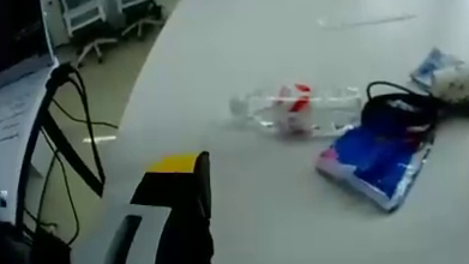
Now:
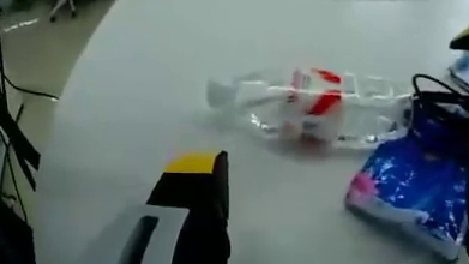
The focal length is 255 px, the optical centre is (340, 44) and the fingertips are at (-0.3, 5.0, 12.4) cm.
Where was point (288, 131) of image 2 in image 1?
[280, 126]
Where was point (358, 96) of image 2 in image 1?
[320, 99]
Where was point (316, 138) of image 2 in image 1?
[300, 130]
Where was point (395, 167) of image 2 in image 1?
[351, 147]
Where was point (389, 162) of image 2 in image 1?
[349, 143]
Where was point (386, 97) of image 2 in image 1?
[339, 99]
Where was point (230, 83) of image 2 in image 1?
[244, 98]
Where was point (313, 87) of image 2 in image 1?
[292, 95]
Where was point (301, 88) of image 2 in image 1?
[285, 97]
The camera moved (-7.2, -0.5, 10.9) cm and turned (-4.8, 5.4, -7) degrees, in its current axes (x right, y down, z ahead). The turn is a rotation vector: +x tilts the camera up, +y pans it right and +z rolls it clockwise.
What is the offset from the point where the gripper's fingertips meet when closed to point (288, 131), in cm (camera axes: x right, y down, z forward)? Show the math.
Match in image 1: (280, 126)
Lens distortion: small
With the camera's turn undone = (280, 126) rotated by (4.8, -5.4, 7) degrees = (247, 96)
Shift in x = 247 - 288 = -41 px
Pixels from centre = 247 - 340 = -93 px
Depth = (focal length · move right - pixels from centre · move ahead) / shift = (255 · (-7.2) - (-93) · 10.9) / (-41) = (-1836 - (-1013.7)) / (-41) = -822.3 / (-41) = 20.1 cm
Right of the camera ≈ -4.3 cm
Down from the camera ≈ 7.2 cm
Offset = (right, down, depth) - fingertips = (-4.3, 7.2, 20.1) - (-0.3, 5.0, 12.4) = (-4.0, 2.2, 7.7) cm
Between the fingers? no
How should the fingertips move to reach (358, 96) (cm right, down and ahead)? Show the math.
Match in image 1: (320, 99)
Lens distortion: small
With the camera's turn undone = (320, 99) rotated by (4.8, -5.4, 7) degrees = (291, 73)
Shift in x = 291 - 358 = -67 px
Pixels from centre = 291 - 340 = -49 px
Depth = (focal length · move right - pixels from centre · move ahead) / shift = (255 · (-7.2) - (-49) · 10.9) / (-67) = (-1836 - (-534.1)) / (-67) = -1301.9 / (-67) = 19.4 cm
Right of the camera = (x - centre x) · depth / focal length = (358 - 340) · 19.4 / 255 = 1.4 cm
Down from the camera = (y - centre y) · depth / focal length = (96 - 44) · 19.4 / 255 = 4.0 cm
Offset = (right, down, depth) - fingertips = (1.4, 4.0, 19.4) - (-0.3, 5.0, 12.4) = (1.7, -1.0, 7.0) cm
Between the fingers? no
